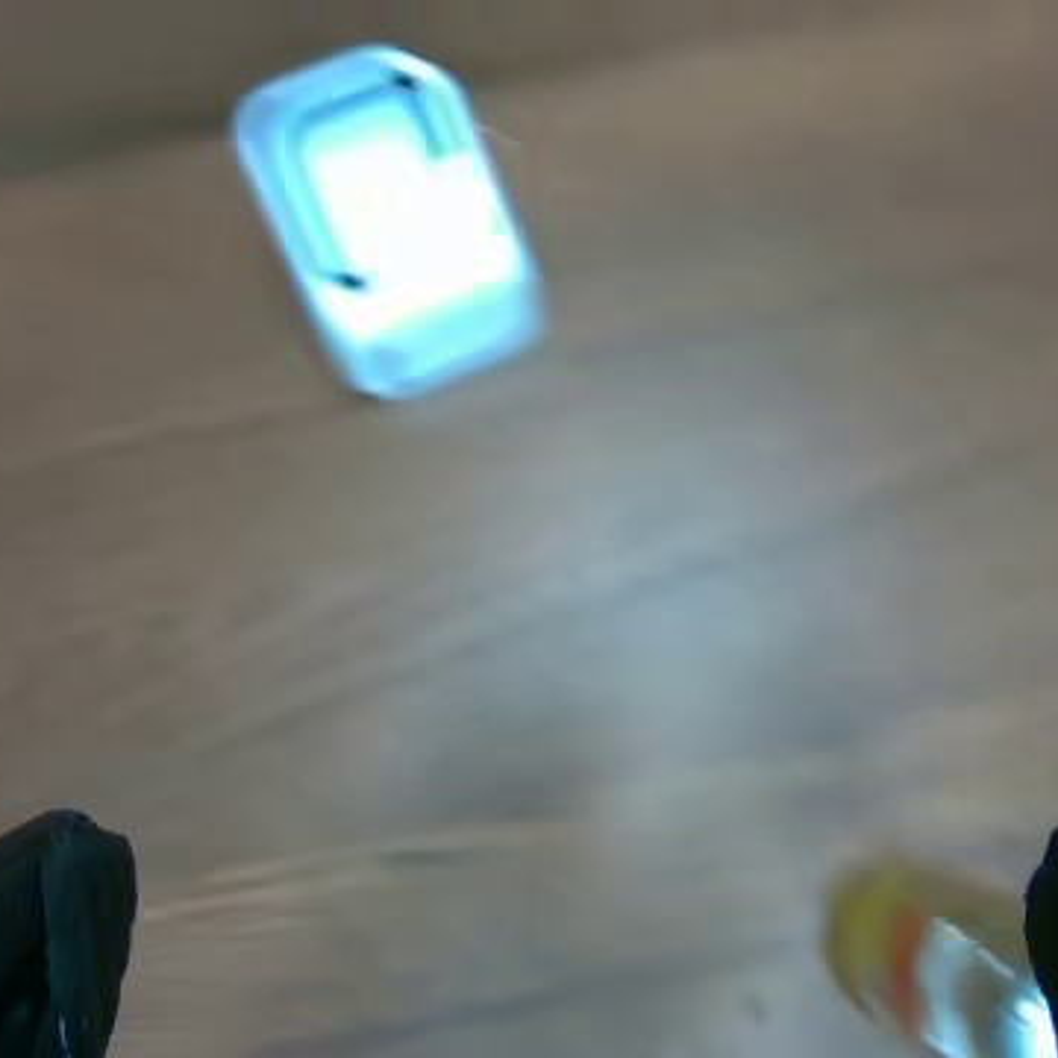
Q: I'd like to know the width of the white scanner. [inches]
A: 4.0 in
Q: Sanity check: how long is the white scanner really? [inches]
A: 5.8 in
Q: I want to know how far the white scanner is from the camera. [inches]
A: 16.1 in
